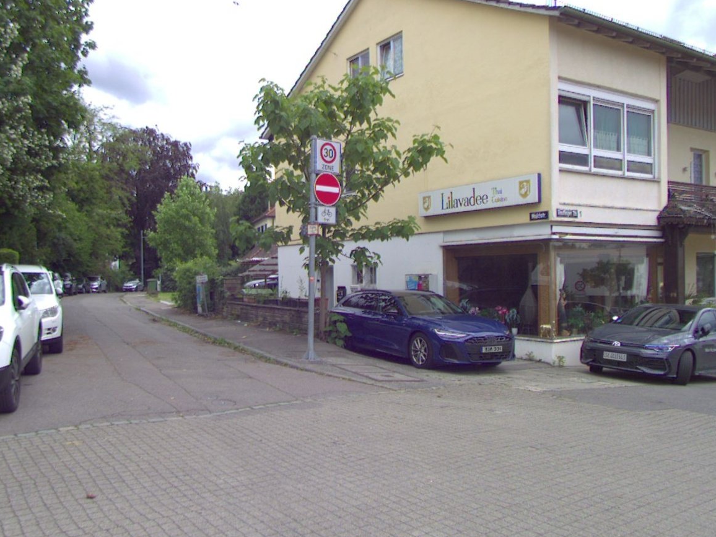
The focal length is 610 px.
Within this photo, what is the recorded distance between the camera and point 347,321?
1383cm

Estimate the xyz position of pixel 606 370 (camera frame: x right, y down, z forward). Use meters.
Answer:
(4.93, 1.98, 13.27)

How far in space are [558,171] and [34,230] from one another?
1228 inches

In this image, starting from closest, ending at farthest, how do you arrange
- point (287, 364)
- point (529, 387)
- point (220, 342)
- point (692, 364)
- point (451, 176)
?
point (529, 387) → point (287, 364) → point (692, 364) → point (220, 342) → point (451, 176)

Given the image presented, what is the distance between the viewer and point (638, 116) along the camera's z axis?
53.3 ft

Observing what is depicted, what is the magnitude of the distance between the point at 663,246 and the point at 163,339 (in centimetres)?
1286

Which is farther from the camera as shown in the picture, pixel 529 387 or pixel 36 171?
pixel 36 171

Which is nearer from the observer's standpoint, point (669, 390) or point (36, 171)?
point (669, 390)

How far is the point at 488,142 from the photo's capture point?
1483 centimetres

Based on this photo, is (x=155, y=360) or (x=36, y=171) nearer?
(x=155, y=360)

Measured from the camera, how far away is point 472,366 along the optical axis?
12.1 meters

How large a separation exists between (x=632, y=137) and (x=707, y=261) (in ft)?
23.8

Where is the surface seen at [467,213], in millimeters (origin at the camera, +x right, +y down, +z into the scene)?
(2573, -1275, 15439)

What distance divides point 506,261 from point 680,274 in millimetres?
4442

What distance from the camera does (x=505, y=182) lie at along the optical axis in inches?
562

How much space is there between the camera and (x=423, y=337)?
12.0 m

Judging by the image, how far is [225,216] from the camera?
60703 mm

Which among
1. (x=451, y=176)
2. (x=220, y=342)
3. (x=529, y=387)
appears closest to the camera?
(x=529, y=387)

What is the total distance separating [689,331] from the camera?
40.4ft

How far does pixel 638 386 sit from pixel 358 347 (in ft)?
20.1

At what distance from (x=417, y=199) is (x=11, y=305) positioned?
1168 cm

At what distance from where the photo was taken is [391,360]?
12.3 metres

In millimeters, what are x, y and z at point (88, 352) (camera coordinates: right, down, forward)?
(-5040, 1523, 10936)
